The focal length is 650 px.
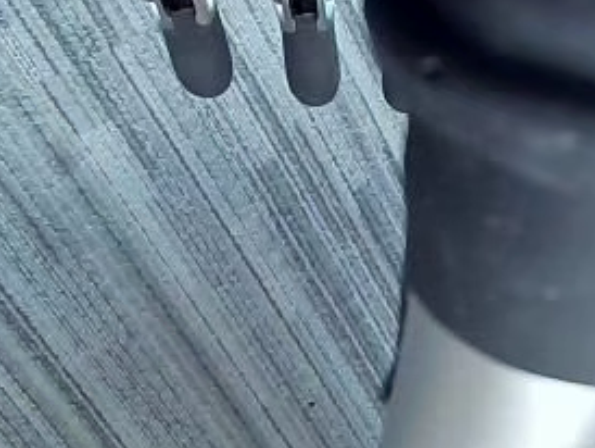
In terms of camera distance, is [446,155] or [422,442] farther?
[422,442]

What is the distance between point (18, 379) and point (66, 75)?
25.6 cm

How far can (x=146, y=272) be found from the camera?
0.615 metres

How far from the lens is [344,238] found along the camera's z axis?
0.682m

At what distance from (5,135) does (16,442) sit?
25.3 cm

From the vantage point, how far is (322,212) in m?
0.672

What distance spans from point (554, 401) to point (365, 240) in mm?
623

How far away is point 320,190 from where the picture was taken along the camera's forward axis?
0.670m

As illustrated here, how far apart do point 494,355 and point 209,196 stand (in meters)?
0.574

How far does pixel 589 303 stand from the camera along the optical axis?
0.058m

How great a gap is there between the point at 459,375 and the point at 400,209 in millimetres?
639

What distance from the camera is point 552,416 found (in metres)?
0.071

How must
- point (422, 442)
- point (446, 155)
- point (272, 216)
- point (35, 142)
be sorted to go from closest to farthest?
point (446, 155) < point (422, 442) < point (35, 142) < point (272, 216)

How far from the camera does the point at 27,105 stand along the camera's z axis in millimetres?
574

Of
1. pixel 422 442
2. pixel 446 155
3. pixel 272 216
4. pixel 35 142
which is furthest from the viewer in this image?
pixel 272 216

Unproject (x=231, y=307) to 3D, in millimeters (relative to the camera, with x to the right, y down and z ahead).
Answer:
(-60, 80, 645)

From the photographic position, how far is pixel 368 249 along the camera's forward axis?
692 mm

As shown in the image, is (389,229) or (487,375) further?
(389,229)

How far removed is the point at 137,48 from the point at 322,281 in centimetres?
27.9

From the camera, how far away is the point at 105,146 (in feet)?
1.957

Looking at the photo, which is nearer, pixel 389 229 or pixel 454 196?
pixel 454 196

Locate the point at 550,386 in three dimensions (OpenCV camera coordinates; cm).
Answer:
(2.7, 1.7, 6.7)

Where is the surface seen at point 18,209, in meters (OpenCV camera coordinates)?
(-0.225, -0.012, 0.577)
